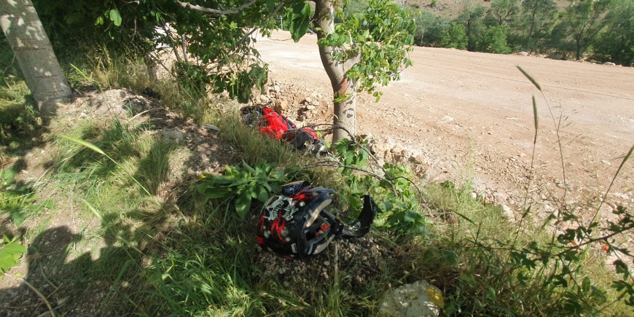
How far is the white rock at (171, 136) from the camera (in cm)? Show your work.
Endpoints: (160, 131), (183, 138)
Actual span ≈ 22.5 cm
Apparent span = √((183 − 160)² + (138 − 131)²) = 24 px
Focal length ≈ 310 px
Depth = focal length × actual span ÷ apparent span = 310 × 22.5 ÷ 24 = 290.6 cm
